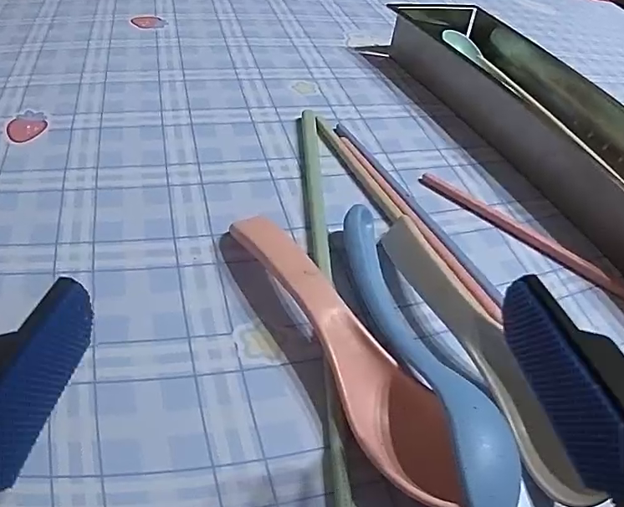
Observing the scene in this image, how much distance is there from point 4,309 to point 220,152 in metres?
0.136

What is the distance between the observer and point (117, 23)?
350mm

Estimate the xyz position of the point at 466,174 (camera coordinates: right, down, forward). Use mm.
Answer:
(87, -42, 279)

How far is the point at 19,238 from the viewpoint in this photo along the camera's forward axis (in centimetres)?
19.6

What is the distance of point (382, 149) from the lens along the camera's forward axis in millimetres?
284

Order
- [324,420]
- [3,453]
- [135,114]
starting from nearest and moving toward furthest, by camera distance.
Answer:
[3,453] → [324,420] → [135,114]

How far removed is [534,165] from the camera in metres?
0.275

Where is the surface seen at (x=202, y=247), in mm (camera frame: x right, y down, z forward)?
(-45, -2, 214)

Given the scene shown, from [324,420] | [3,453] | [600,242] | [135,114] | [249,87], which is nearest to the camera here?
[3,453]

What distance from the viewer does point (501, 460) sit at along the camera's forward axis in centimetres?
13.8

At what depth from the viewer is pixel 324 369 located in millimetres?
182

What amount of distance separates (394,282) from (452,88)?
167 mm

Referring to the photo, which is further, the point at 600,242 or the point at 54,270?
the point at 600,242

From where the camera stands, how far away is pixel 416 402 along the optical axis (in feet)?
0.530

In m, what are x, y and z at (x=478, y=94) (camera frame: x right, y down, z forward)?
(0.105, -0.095, 0.297)

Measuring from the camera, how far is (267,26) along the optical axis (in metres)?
0.382

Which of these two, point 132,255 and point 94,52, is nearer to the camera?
point 132,255

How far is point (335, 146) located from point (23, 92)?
19.3 cm

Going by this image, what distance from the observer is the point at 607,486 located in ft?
0.215

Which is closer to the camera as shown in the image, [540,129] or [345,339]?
[345,339]

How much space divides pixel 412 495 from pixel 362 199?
0.149m

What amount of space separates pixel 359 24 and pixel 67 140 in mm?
279

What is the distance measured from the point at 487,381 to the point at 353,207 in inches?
3.72
